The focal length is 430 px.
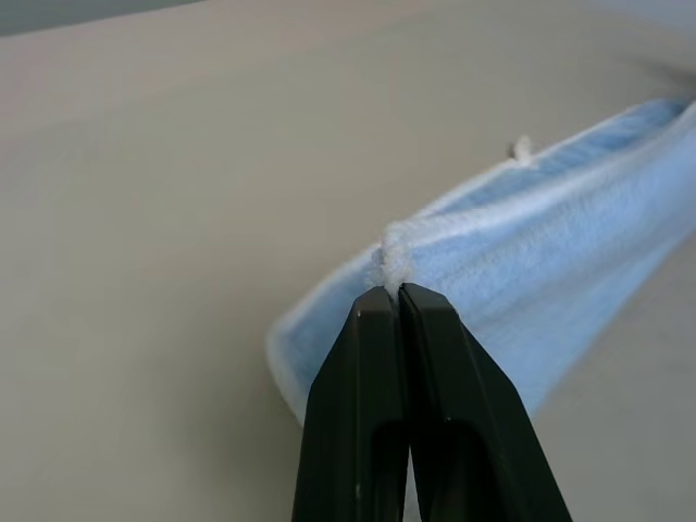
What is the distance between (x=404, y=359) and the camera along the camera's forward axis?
0.226ft

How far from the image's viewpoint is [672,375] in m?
0.181

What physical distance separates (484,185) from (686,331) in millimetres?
116

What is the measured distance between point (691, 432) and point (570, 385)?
0.051 metres

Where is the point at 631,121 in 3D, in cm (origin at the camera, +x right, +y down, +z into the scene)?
(20.3, -10.2, 30.4)

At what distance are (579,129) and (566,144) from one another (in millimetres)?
16

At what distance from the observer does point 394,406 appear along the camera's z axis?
60 millimetres

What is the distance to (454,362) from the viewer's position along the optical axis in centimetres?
6.6

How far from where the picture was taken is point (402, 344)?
0.079m

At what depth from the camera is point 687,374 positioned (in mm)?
182

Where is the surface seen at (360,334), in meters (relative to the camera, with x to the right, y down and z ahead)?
(0.002, 0.012, 0.071)

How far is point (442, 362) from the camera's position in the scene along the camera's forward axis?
65 millimetres

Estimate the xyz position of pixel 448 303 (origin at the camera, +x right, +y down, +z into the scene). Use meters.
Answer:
(0.019, 0.008, 0.080)

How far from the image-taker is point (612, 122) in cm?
30.2

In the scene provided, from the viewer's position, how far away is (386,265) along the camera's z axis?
9.9 centimetres
